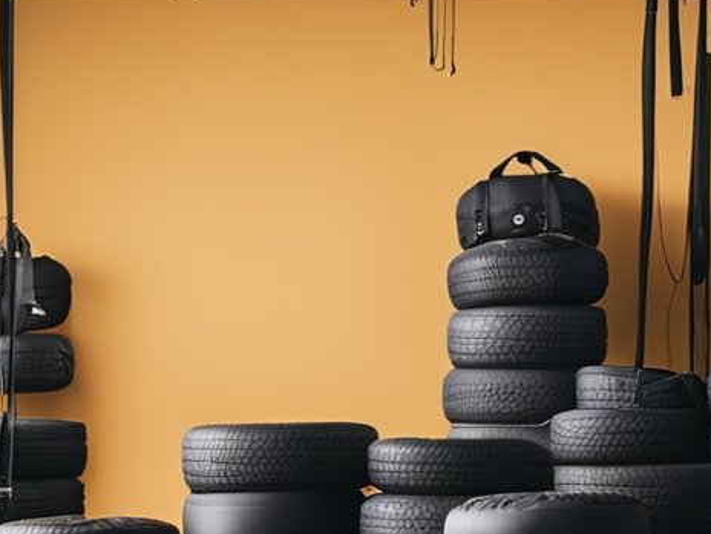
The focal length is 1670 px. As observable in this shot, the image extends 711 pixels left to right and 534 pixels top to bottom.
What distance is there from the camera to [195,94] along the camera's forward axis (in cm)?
956

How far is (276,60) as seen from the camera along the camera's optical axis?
9563 mm

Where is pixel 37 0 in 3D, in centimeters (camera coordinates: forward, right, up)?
(968, -183, 153)

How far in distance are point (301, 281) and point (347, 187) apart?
59 cm

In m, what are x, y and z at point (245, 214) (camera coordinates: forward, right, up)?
(9.47, -0.62, 0.30)

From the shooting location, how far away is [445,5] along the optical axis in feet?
31.3

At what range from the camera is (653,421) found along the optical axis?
588 cm

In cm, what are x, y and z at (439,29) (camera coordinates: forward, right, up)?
(956, 48, 135)

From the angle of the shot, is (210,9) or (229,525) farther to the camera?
(210,9)

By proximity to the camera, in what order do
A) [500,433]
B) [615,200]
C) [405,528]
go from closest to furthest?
[405,528], [500,433], [615,200]

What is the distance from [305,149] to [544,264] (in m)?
2.18

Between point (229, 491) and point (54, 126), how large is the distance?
426 cm

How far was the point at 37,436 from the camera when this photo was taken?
7.27m

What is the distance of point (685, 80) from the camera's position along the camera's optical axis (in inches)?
381

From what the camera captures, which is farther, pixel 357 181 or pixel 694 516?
pixel 357 181

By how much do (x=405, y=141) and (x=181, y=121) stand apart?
1279mm

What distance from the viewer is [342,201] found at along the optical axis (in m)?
9.45

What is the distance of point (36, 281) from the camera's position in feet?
29.2

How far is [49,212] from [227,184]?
1014 mm

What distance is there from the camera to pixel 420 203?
31.0 feet

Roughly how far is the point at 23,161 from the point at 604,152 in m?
3.30

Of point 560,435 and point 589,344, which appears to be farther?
point 589,344

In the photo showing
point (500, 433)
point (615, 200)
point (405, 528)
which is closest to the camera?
point (405, 528)
